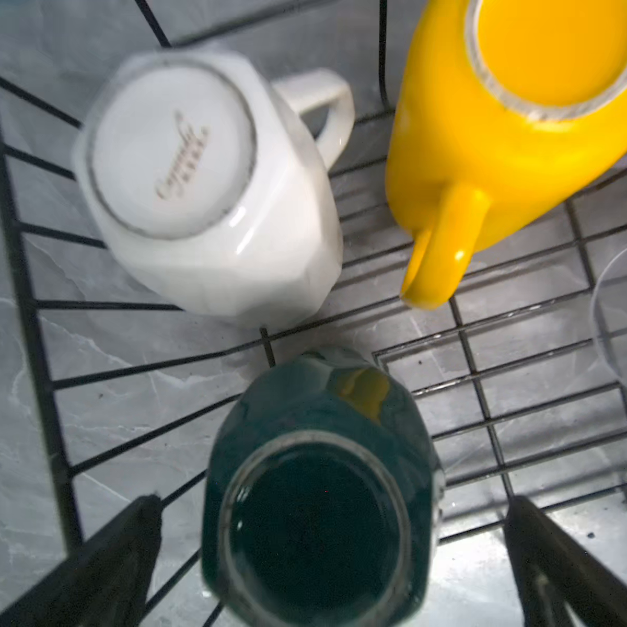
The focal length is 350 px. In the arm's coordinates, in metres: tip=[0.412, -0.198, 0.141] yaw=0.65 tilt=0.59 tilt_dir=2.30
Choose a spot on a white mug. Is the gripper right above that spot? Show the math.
White mug: pixel (202, 164)
Spot straight below the gripper: (330, 520)
Gap right in the image ≈ -0.033 m
Gap up in the image ≈ 0.088 m
Image right, in the arm's axes = (cos(yaw), sin(yaw)) = (cos(0.65), sin(0.65)) = (0.796, 0.605)
Image up, in the arm's axes = (-sin(yaw), cos(yaw)) = (-0.605, 0.796)
Move = gap right × image right + gap up × image up = -0.033 × (0.796, 0.605) + 0.088 × (-0.605, 0.796) = (-0.080, 0.050) m
New position = tip + move = (0.412, -0.198) + (-0.080, 0.050) = (0.332, -0.148) m
Distance to move = √((-0.080)² + 0.050²) = 0.094 m
Lined up (within 0.02 m)? 0.094 ≥ 0.02, so no
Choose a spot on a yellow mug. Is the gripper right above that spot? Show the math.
Yellow mug: pixel (533, 81)
Spot straight below the gripper: (330, 520)
Gap right in the image ≈ 0.061 m
Gap up in the image ≈ 0.116 m
Image right, in the arm's axes = (cos(yaw), sin(yaw)) = (cos(0.65), sin(0.65)) = (0.796, 0.605)
Image up, in the arm's axes = (-sin(yaw), cos(yaw)) = (-0.605, 0.796)
Move = gap right × image right + gap up × image up = 0.061 × (0.796, 0.605) + 0.116 × (-0.605, 0.796) = (-0.022, 0.129) m
New position = tip + move = (0.412, -0.198) + (-0.022, 0.129) = (0.390, -0.069) m
Distance to move = √((-0.022)² + 0.129²) = 0.131 m
Lined up (within 0.02 m)? 0.131 ≥ 0.02, so no
